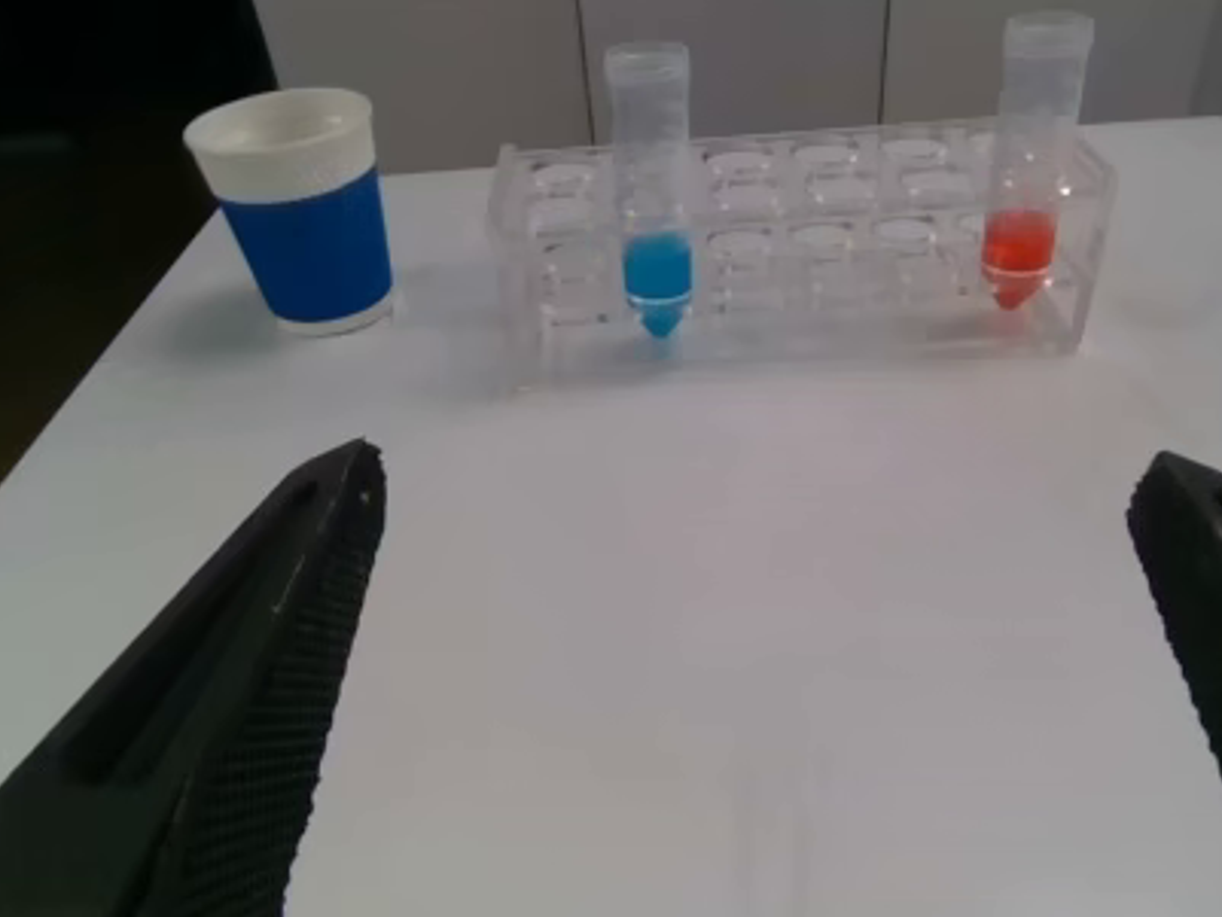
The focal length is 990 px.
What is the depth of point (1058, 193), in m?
0.38
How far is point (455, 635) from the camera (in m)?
0.31
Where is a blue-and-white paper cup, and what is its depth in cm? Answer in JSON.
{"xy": [287, 153], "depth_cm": 39.5}
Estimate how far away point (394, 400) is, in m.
0.41
